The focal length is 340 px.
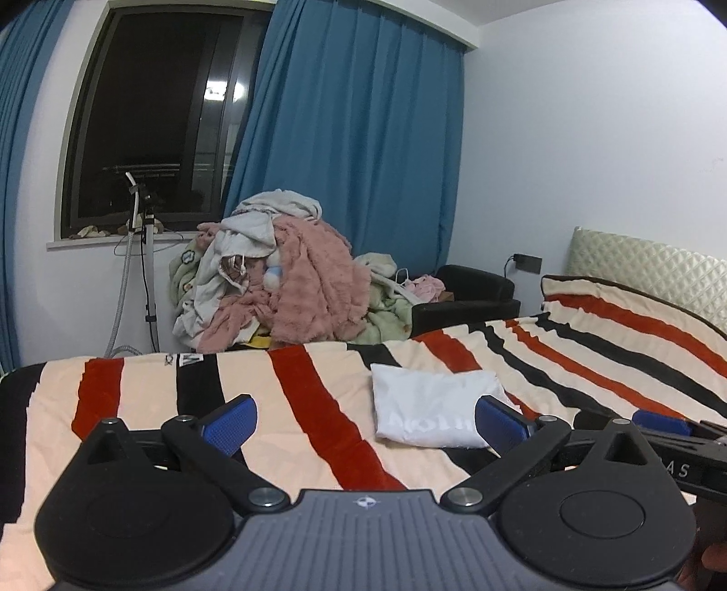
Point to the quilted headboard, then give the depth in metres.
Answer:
(644, 268), 1.027 metres

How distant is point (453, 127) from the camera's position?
201.1cm

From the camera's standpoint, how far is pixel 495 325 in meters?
1.08

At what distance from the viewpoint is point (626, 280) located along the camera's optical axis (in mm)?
1102

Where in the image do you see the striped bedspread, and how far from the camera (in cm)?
(317, 409), 58.8 cm

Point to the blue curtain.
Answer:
[355, 159]

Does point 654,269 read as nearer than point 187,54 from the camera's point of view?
Yes

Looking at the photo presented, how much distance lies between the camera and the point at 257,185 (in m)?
1.58

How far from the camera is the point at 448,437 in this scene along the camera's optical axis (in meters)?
0.52

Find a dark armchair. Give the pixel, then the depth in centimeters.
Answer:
(472, 291), 191.9 centimeters

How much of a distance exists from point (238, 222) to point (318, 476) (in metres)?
1.14

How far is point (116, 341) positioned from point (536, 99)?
102.62 inches

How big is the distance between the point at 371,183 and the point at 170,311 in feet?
4.28

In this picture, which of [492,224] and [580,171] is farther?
[492,224]

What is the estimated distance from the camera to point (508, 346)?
964 millimetres

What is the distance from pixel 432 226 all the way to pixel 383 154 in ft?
1.95

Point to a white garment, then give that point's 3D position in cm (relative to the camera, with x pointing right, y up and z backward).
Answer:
(432, 407), at (11.6, -16.3, -58.4)

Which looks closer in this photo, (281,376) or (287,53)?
(281,376)

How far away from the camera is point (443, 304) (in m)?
1.48

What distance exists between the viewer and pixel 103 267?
1.31 meters

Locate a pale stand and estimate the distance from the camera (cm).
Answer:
[148,254], 117.5 cm

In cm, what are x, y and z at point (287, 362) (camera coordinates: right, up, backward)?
(-17.2, -9.9, -71.3)

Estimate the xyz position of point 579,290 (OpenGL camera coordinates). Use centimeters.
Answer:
(88.1, 10.5, -121.0)
